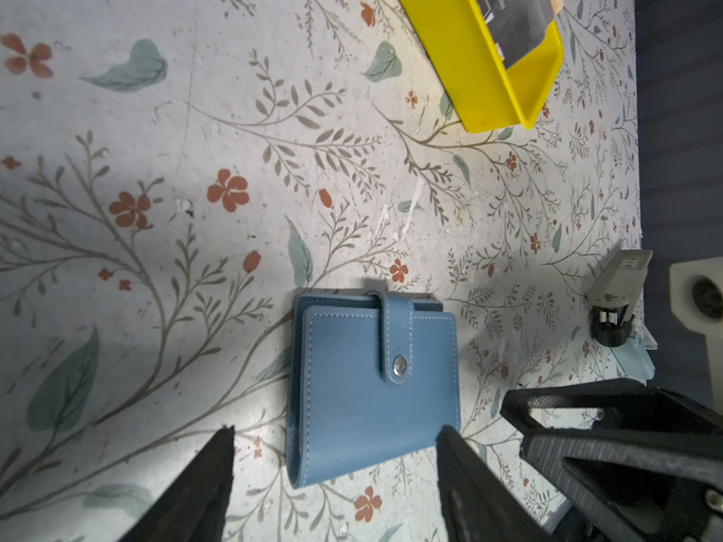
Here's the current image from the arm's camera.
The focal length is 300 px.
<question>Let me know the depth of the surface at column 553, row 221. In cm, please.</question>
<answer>32.5 centimeters</answer>
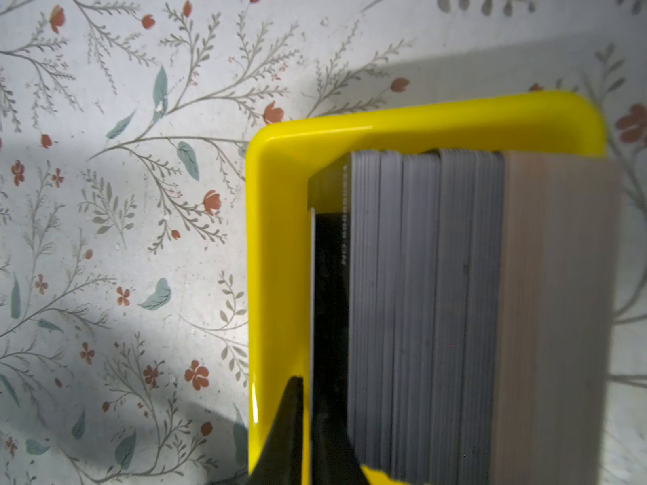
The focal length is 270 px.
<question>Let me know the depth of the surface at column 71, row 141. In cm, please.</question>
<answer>17.2 centimeters</answer>
